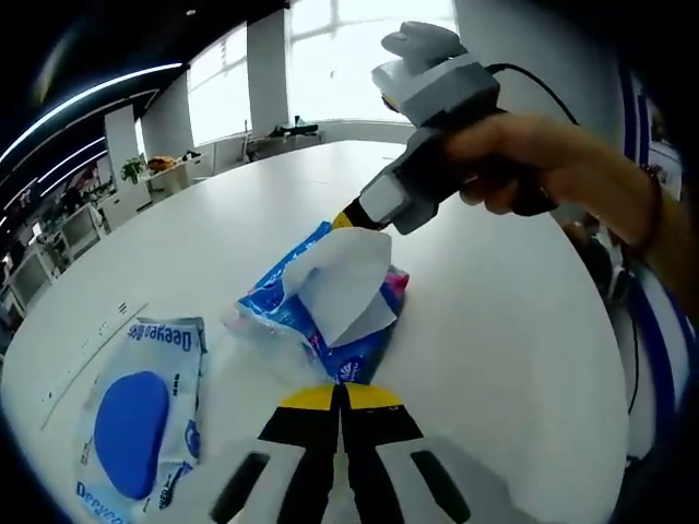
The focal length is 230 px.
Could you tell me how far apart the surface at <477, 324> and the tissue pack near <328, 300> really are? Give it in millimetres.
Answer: 141 mm
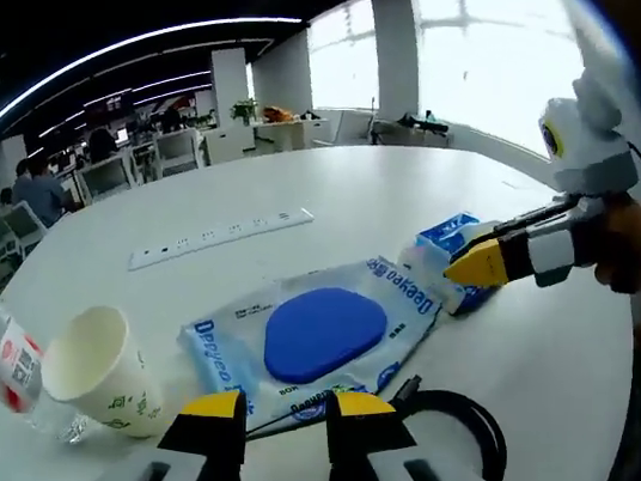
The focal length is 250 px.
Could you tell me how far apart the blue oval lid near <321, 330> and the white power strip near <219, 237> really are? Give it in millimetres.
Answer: 238 mm
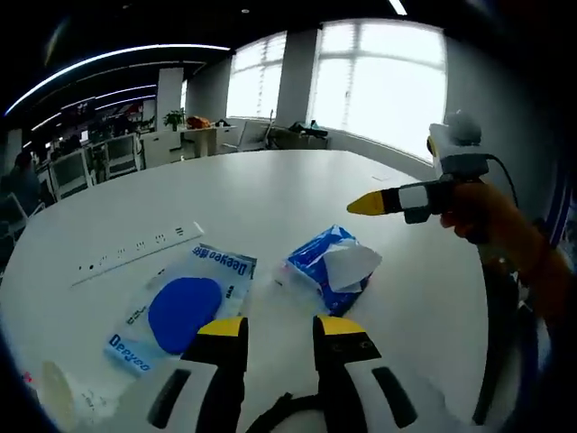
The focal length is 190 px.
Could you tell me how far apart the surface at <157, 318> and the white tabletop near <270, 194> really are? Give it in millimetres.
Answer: 420 mm
